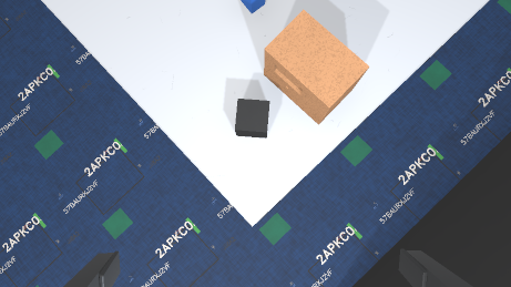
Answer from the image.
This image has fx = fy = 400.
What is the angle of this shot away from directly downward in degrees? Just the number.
10
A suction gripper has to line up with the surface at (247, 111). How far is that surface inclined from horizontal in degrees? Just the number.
0
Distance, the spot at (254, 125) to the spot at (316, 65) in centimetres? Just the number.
9
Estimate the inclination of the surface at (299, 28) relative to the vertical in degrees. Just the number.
90
